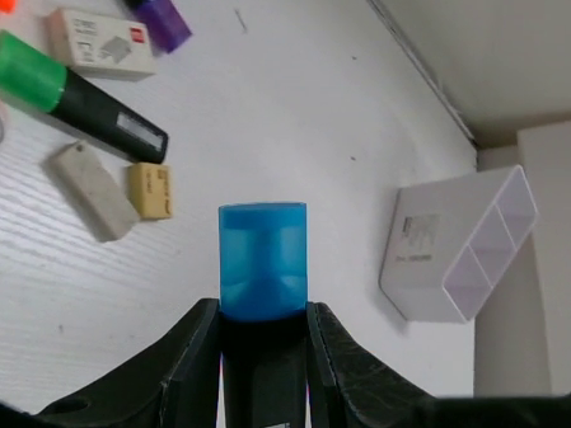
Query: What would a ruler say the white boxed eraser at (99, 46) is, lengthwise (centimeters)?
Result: about 5.7 cm
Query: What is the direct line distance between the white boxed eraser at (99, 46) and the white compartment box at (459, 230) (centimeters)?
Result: about 38.4 cm
